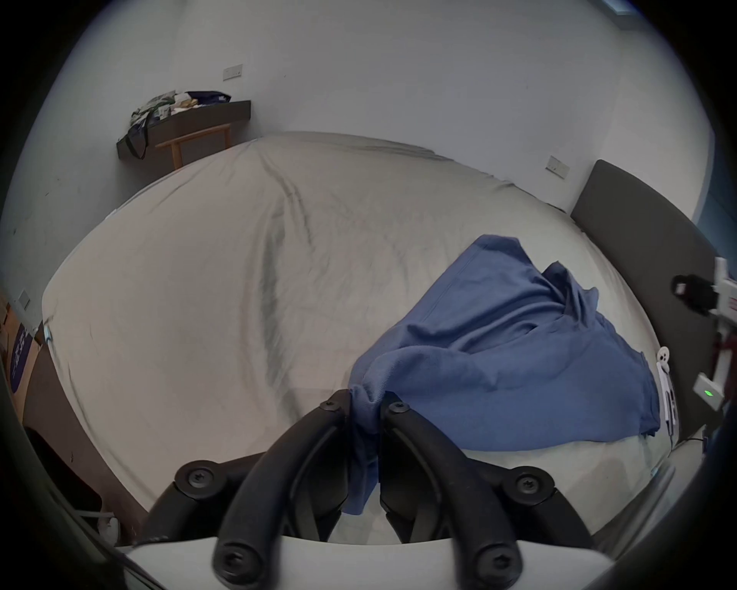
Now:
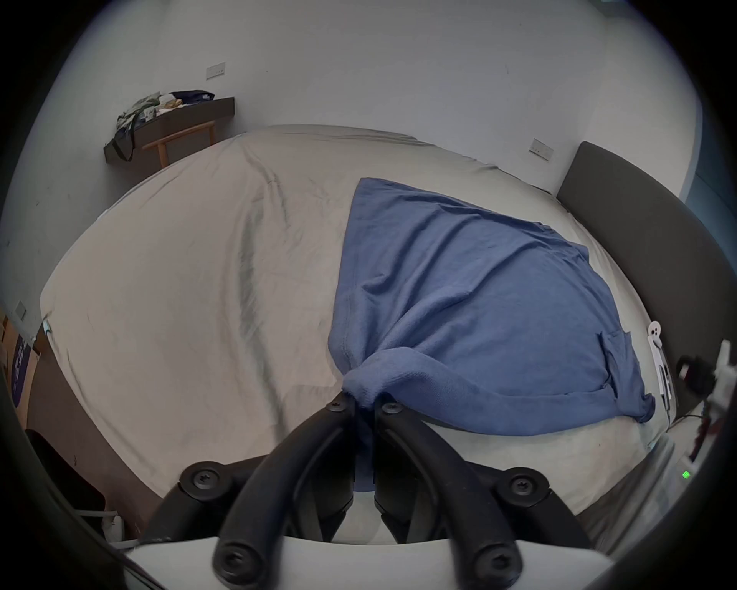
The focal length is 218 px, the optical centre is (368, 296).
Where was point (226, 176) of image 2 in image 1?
[242, 184]
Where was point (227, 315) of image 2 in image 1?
[250, 350]
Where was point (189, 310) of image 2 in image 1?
[207, 340]
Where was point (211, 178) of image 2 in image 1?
[227, 186]
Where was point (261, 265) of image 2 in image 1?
[285, 294]
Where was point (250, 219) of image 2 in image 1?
[270, 237]
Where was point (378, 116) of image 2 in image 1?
[396, 127]
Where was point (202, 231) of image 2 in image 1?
[218, 246]
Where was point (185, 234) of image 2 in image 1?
[199, 249]
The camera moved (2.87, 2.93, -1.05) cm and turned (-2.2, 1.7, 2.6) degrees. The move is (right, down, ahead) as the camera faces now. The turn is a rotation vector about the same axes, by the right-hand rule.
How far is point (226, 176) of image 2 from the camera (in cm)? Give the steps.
Same point in image 1: (242, 184)
Lens distortion: too large to triangulate
Estimated depth ≈ 41.4 cm
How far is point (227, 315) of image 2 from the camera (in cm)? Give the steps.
Same point in image 1: (250, 350)
Lens distortion: too large to triangulate
Estimated depth ≈ 19.0 cm
